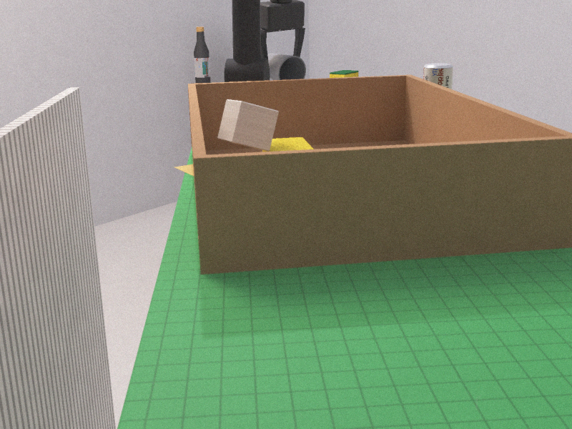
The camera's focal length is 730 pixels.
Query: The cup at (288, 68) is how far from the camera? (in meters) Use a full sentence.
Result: The cup at (288, 68) appears at a camera distance of 1.75 m.
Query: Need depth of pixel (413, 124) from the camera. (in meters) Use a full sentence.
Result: Relative to the camera, pixel (413, 124) sits at a depth of 1.28 m.
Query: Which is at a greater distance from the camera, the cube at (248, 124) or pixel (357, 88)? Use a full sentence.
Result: Out of the cube at (248, 124) and pixel (357, 88), the one further from the camera is pixel (357, 88).
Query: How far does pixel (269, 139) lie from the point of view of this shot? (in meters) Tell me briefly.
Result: From the lens, pixel (269, 139) is about 1.10 m away.
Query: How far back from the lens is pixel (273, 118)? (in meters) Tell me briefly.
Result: Looking through the camera, pixel (273, 118) is about 1.10 m away.
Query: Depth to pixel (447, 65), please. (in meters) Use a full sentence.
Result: From where the picture was taken, pixel (447, 65) is about 1.33 m away.
